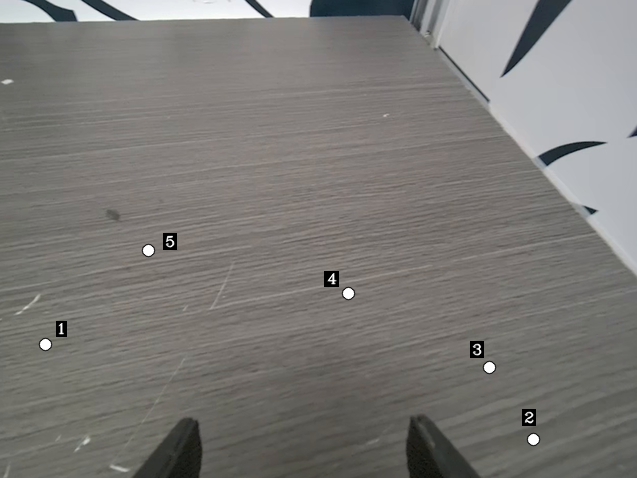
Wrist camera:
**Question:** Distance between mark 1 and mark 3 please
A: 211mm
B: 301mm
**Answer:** A

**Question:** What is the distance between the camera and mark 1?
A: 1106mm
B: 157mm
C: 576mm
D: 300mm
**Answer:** B

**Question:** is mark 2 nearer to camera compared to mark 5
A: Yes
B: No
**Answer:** A

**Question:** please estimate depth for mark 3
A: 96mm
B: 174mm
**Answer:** B

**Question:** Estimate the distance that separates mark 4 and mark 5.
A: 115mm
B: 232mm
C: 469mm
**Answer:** A

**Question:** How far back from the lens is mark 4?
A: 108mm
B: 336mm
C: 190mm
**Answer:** C

